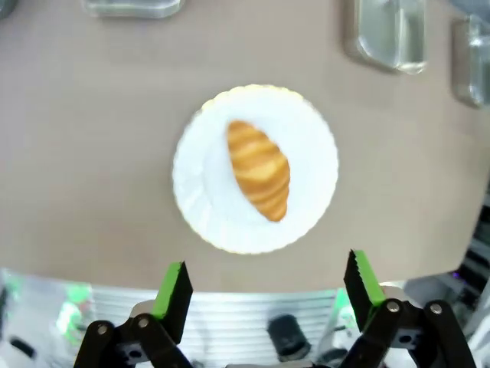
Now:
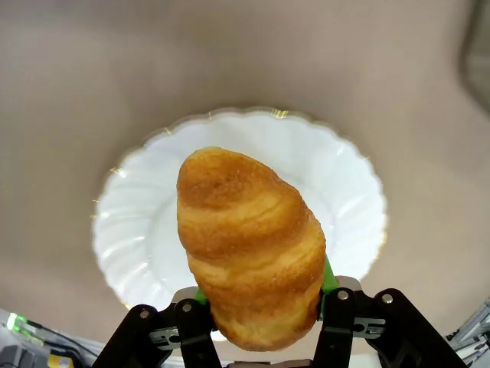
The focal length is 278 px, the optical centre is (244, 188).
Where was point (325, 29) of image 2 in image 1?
[268, 48]
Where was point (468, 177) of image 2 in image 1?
[382, 105]
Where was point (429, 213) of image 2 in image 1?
[364, 133]
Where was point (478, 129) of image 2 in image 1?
[374, 74]
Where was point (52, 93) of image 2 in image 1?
[147, 95]
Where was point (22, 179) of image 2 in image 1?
[123, 149]
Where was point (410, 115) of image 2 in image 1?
[323, 77]
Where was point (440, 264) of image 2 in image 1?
[397, 175]
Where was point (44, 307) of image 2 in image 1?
[121, 266]
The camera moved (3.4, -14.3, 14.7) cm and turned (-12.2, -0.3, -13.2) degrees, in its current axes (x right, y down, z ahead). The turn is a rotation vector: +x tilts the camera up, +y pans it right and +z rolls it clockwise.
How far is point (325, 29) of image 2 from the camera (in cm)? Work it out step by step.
In image 1: (268, 48)
Lens distortion: too large to triangulate
Estimated depth ≈ 13.2 cm
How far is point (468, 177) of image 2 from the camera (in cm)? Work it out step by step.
In image 1: (382, 105)
Lens distortion: too large to triangulate
Estimated depth ≈ 20.4 cm
